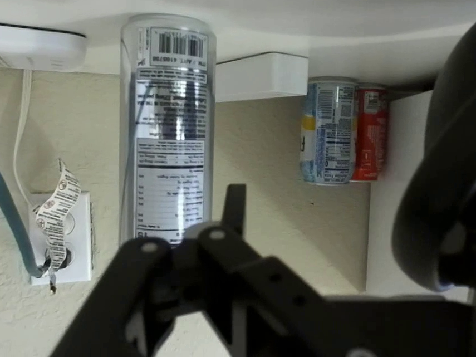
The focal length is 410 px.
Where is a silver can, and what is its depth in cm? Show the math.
Position in the image: (168, 41)
Edge pixels: (120, 128), (212, 130)
Size in the image = sqrt((212 - 120)**2 + (130 - 128)**2) = 92 px
True size ~ 5.2 cm
Depth = focal length * true size / size in the image = 410 * 5.2 / 92 = 23.2 cm
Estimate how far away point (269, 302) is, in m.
0.085
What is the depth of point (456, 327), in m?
0.086
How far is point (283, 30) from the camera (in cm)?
24.9
